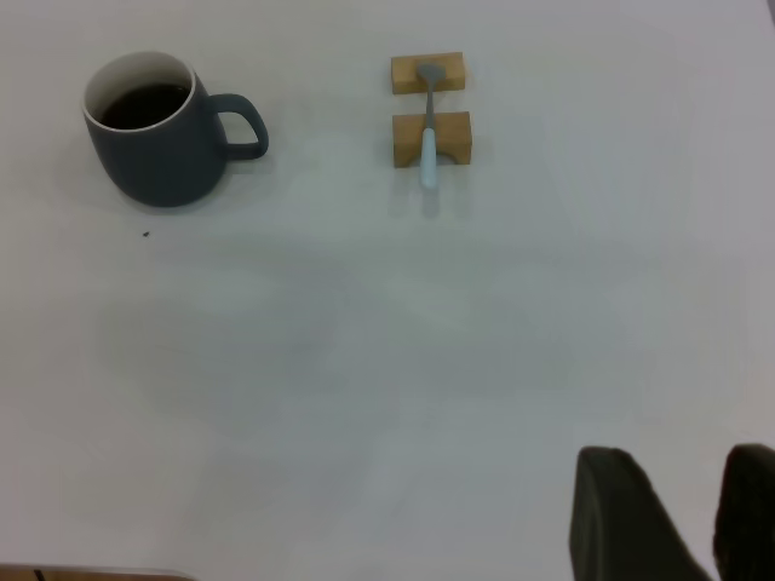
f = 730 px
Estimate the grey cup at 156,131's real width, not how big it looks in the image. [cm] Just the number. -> 9.5
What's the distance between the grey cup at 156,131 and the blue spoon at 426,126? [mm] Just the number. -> 199
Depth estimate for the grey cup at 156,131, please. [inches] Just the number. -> 19.9
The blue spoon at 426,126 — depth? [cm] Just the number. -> 56.9
